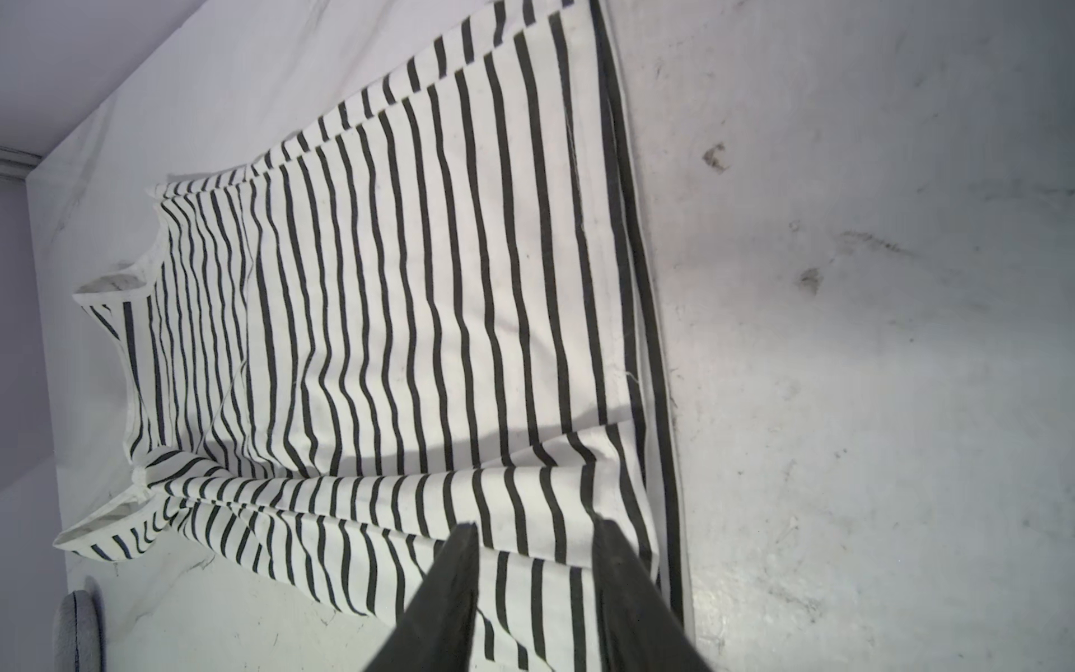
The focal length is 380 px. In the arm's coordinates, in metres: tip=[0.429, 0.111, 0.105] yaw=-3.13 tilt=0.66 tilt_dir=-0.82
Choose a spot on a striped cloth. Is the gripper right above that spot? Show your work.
Striped cloth: pixel (378, 320)
Where the gripper would land: (612, 447)
Gap right in the picture ≈ -0.145 m
Gap up in the picture ≈ 0.054 m
Picture right, in the arm's axes = (cos(yaw), sin(yaw)) = (cos(-3.13), sin(-3.13)) = (-1.000, -0.012)
Picture up, in the arm's axes = (-sin(yaw), cos(yaw)) = (0.012, -1.000)
Move = gap right × picture right + gap up × picture up = -0.145 × (-1.000, -0.012) + 0.054 × (0.012, -1.000) = (0.146, -0.052) m
New position = tip + move = (0.429, 0.111) + (0.146, -0.052) = (0.575, 0.059) m
Length of the move = √(0.146² + (-0.052)²) = 0.155 m
Lined up (within 0.02 m)? 0.155 ≥ 0.02, so no
